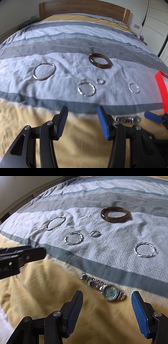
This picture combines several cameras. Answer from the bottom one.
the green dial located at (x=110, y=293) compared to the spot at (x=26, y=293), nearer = The green dial located at (x=110, y=293).
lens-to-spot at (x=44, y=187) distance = 137.0 cm.
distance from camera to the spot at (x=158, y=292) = 11.2 cm.
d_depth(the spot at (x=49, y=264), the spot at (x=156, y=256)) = 5.4 cm.
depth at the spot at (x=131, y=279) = 13.8 cm.
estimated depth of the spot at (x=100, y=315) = 12.0 cm.
